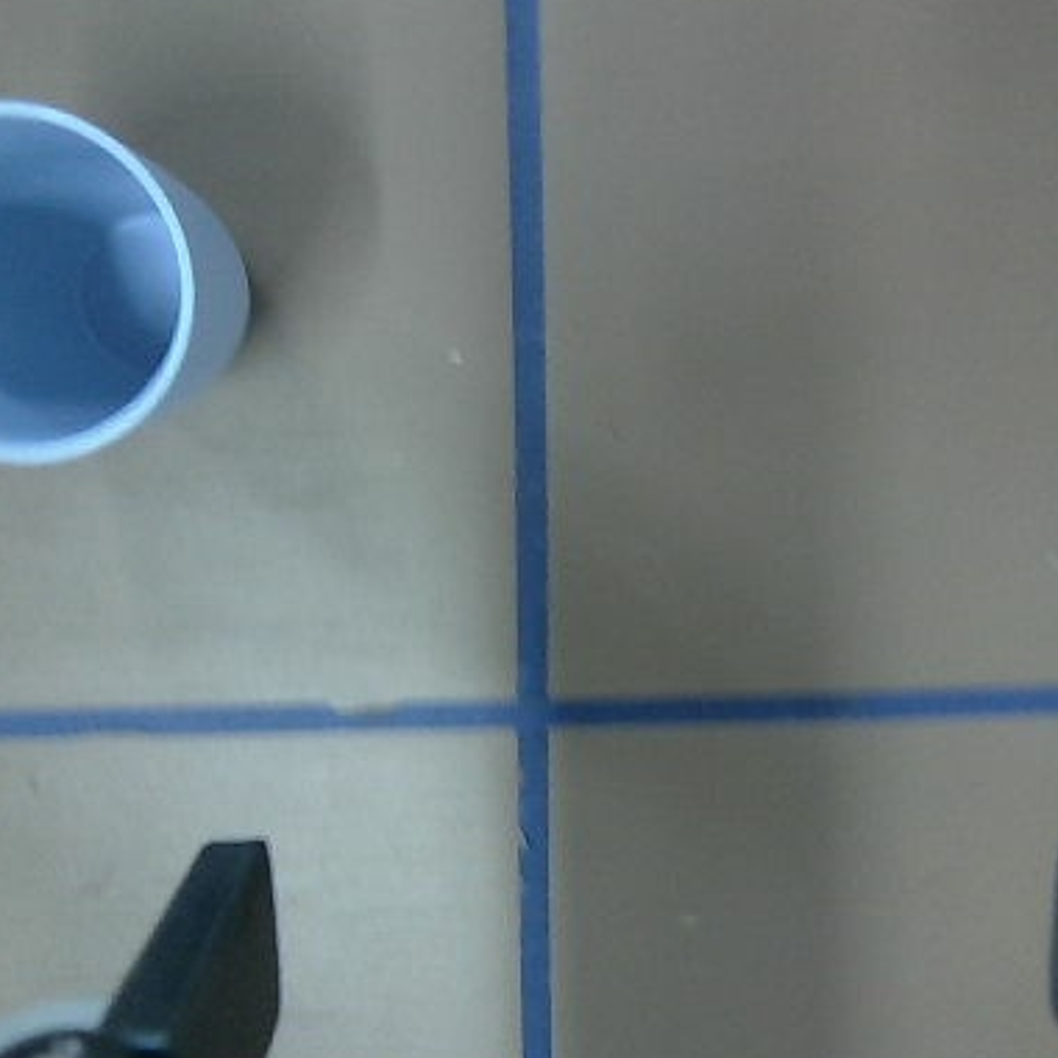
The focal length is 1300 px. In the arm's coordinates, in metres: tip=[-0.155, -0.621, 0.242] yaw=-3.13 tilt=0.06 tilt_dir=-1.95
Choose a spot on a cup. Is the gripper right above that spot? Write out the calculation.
Cup: at (40, 293)
Where the gripper would land: (607, 560)
Offset right in the picture ≈ -0.159 m
Offset up in the picture ≈ 0.082 m
Picture right, in the arm's axes = (cos(yaw), sin(yaw)) = (cos(-3.13), sin(-3.13)) = (-1.000, -0.012)
Picture up, in the arm's axes = (-sin(yaw), cos(yaw)) = (0.012, -1.000)
Move = offset right × picture right + offset up × picture up = -0.159 × (-1.000, -0.012) + 0.082 × (0.012, -1.000) = (0.160, -0.080) m
Target = tip + move = (-0.155, -0.621) + (0.160, -0.080) = (0.005, -0.701) m
Length of the move = √(0.160² + (-0.080)²) = 0.179 m
Lined up (within 0.02 m)? 0.179 ≥ 0.02, so no
